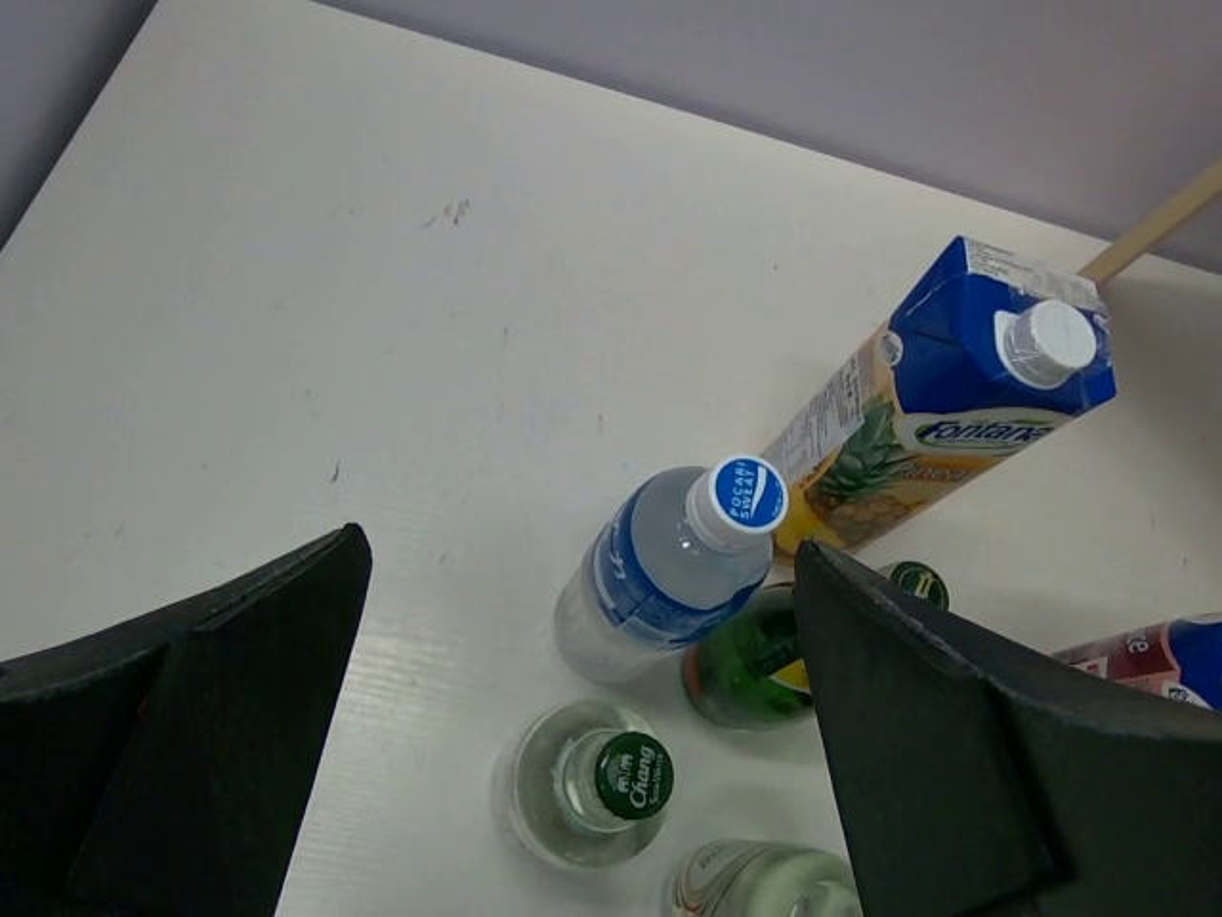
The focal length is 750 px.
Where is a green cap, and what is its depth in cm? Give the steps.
Pixel: (634, 774)
Edges: (596, 775), (673, 775)
Apparent span = 673 - 596 = 77 px
True span: about 2.6 cm
Depth = focal length * true span / apparent span = 750 * 2.6 / 77 = 25.3 cm
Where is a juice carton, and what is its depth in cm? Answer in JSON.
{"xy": [990, 358], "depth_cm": 28.2}
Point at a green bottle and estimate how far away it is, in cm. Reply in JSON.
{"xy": [745, 673], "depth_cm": 35.3}
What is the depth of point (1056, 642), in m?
0.506
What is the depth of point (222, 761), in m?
0.096
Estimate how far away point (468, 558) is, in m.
0.432
